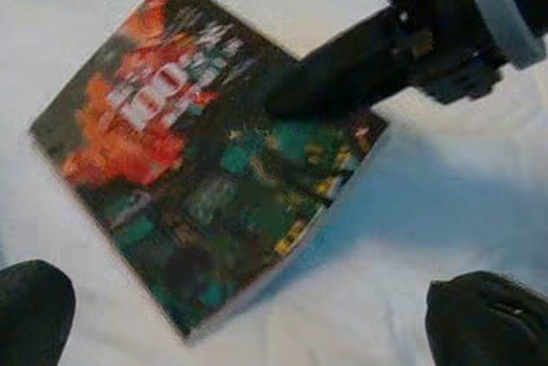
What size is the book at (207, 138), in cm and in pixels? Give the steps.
Real span ≈ 14.4 cm
Edge pixels: (113, 241), (287, 53)
Apparent span = √((287 - 113)² + (241 - 53)²) = 256 px
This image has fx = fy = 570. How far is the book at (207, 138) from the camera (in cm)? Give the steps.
Distance = focal length · real span / apparent span = 570 · 14.4 / 256 = 32.1 cm
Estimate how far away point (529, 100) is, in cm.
36.6
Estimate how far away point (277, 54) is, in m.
0.31
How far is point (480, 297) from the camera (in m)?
0.09
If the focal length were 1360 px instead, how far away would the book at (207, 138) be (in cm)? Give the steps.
Distance = focal length · real span / apparent span = 1360 · 14.4 / 256 = 76.5 cm
